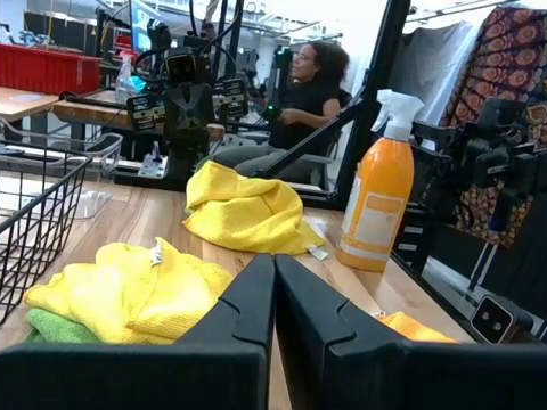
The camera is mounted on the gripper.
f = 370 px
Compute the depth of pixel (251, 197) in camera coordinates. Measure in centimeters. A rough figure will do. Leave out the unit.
57
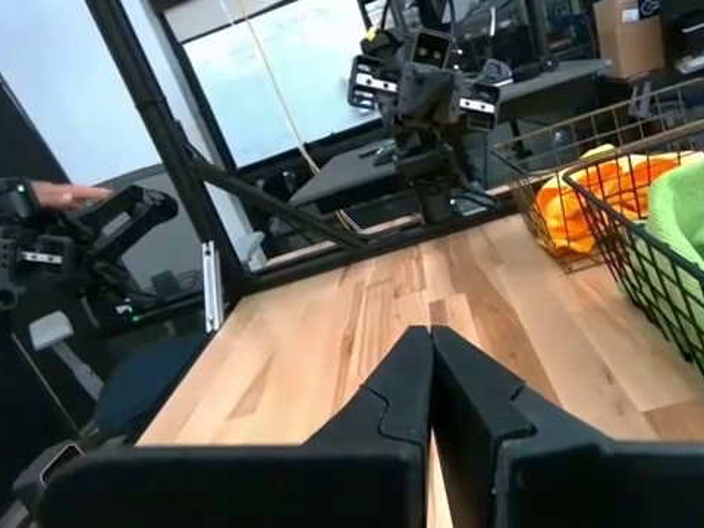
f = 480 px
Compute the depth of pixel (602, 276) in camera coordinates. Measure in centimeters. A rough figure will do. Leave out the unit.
48
